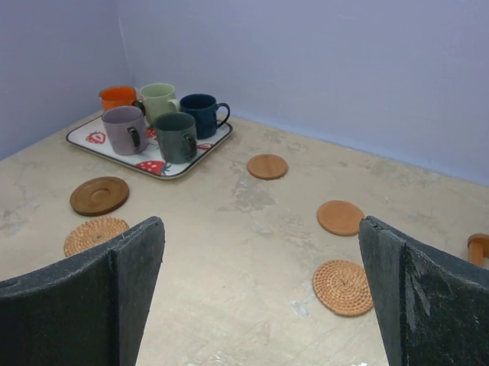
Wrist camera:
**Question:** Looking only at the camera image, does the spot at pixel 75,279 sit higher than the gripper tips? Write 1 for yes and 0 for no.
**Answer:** 0

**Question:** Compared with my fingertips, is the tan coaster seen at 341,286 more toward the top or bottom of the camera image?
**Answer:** bottom

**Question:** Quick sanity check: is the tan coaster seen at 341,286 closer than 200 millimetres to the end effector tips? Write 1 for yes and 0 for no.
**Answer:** 0

